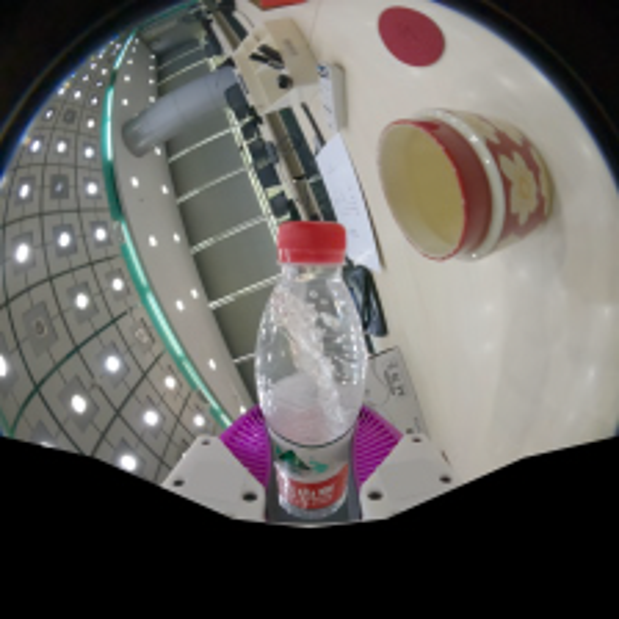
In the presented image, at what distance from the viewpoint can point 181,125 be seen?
2763 mm

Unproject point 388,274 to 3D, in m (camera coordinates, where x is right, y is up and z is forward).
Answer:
(0.155, 0.067, 0.465)

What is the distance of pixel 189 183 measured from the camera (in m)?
4.560

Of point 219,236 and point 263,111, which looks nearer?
point 263,111

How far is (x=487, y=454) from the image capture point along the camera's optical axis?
8.76 inches

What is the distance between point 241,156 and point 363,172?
5615mm

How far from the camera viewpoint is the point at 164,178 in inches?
159.70

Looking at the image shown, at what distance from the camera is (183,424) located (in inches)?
100.49

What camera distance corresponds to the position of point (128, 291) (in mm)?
2418

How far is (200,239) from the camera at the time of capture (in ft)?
15.766

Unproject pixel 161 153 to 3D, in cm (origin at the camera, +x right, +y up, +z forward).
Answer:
(-360.2, 373.4, 400.2)

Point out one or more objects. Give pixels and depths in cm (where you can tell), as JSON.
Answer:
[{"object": "red-and-cream cup", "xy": [449, 181], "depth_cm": 7.8}, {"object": "red cap", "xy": [313, 247], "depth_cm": 9.5}, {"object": "clear plastic water bottle", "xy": [305, 355]}, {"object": "white table", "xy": [526, 305]}, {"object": "green-edged rail", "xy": [111, 167]}, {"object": "red round coaster", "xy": [410, 34]}]

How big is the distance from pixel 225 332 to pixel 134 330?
280.3 cm

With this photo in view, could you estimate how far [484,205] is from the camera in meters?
0.074

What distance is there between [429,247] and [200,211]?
5668 millimetres

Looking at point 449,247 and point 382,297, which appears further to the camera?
point 382,297

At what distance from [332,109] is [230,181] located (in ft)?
17.754

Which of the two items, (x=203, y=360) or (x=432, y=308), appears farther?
(x=203, y=360)
